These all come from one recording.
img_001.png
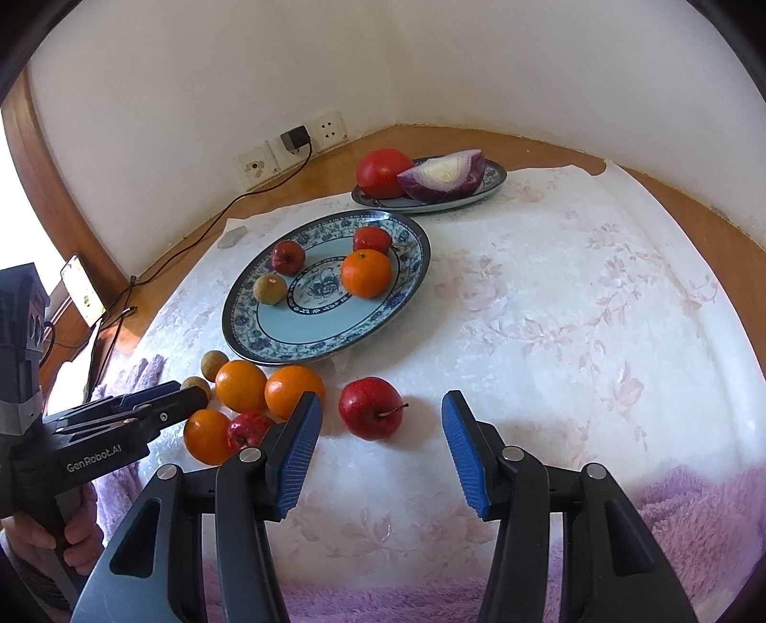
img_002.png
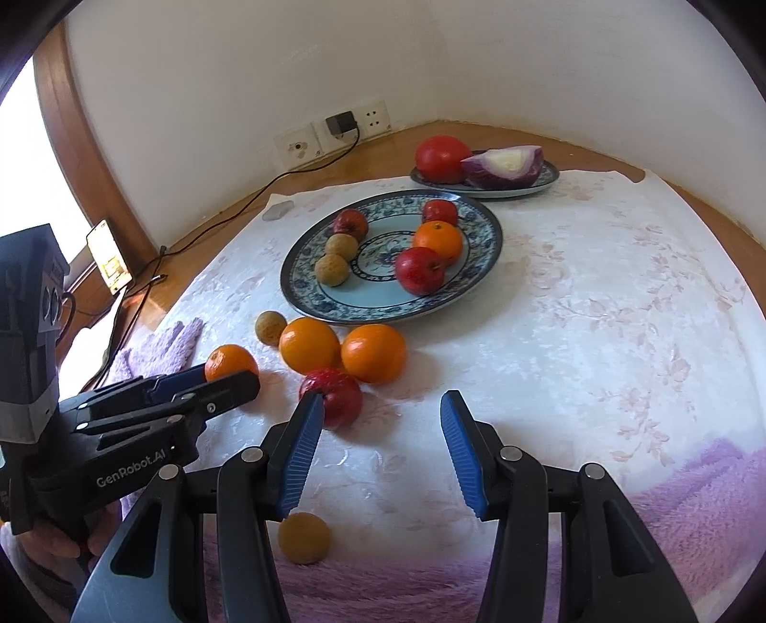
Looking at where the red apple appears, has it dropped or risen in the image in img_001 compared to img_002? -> Dropped.
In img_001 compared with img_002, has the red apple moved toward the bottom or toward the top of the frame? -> Toward the bottom.
